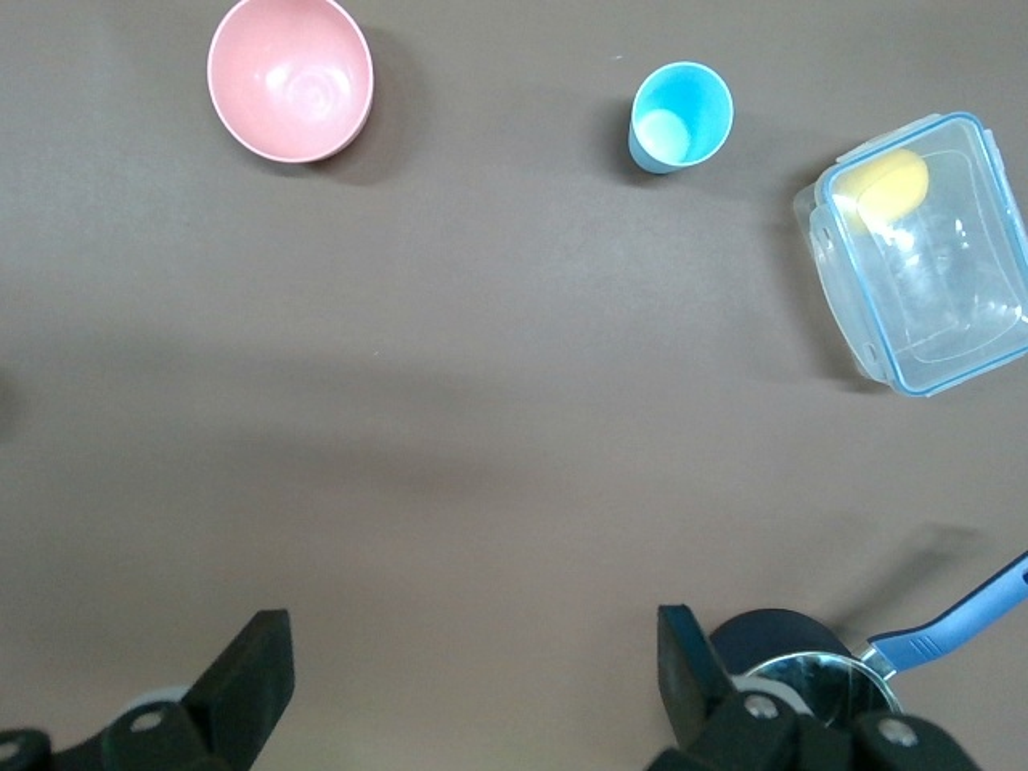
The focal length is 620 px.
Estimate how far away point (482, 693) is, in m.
0.63
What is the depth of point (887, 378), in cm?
51.5
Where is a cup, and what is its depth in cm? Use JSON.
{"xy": [683, 111], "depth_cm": 53.3}
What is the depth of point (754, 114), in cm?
54.7
